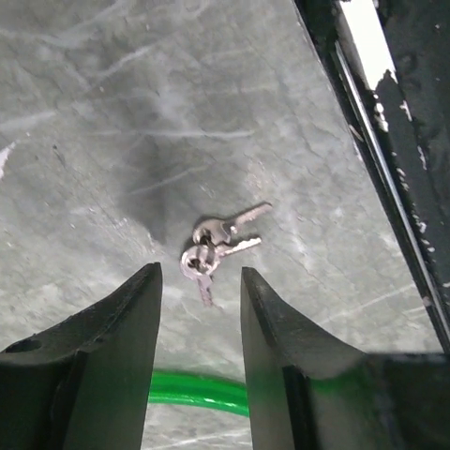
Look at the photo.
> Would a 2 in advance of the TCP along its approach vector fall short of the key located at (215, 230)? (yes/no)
no
